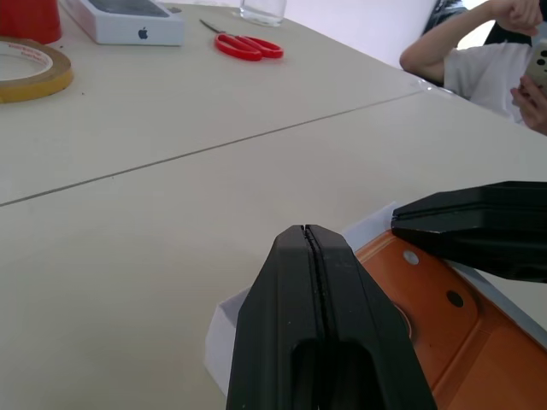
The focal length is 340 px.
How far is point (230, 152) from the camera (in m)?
0.234
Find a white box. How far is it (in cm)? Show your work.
Position in the image: (113, 27)
Opposite edges: (77, 21), (183, 23)
Size in the image = sqrt((183 - 77)^2 + (23 - 21)^2) = 106 px
Actual size: about 11.0 cm
Depth = focal length * actual size / size in the image = 340 * 11.0 / 106 = 35.3 cm
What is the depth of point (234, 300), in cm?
10.2
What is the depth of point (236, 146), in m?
0.242
